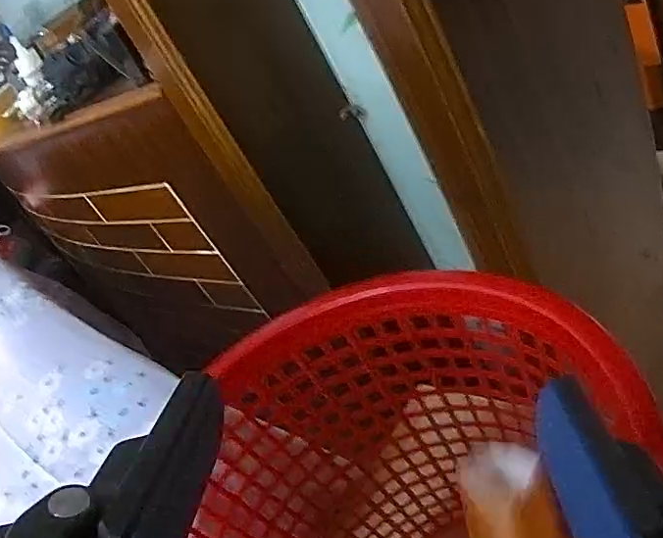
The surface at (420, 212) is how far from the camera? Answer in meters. 0.674 meters
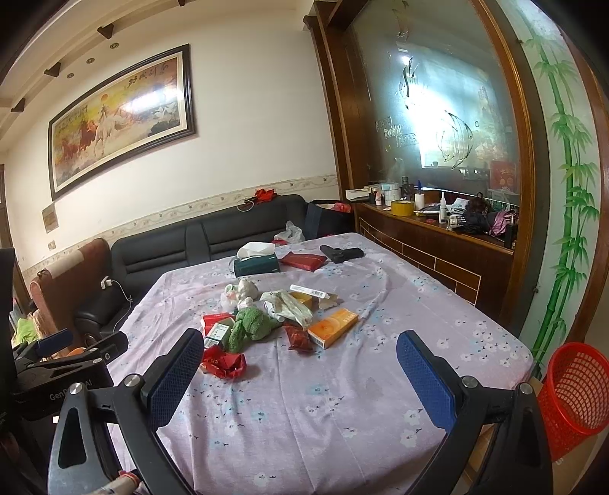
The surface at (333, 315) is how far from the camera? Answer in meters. 0.463 meters
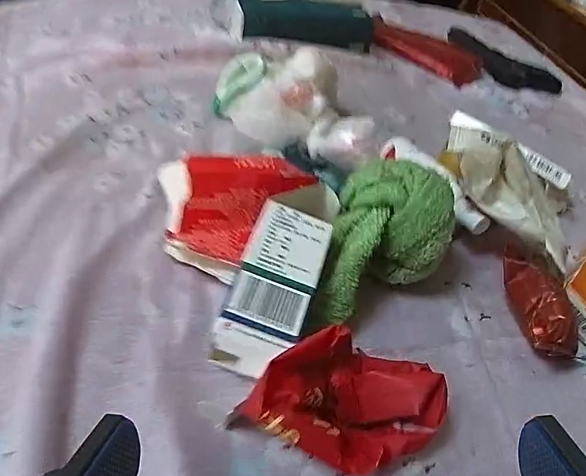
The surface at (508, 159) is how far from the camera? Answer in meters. 0.268 meters
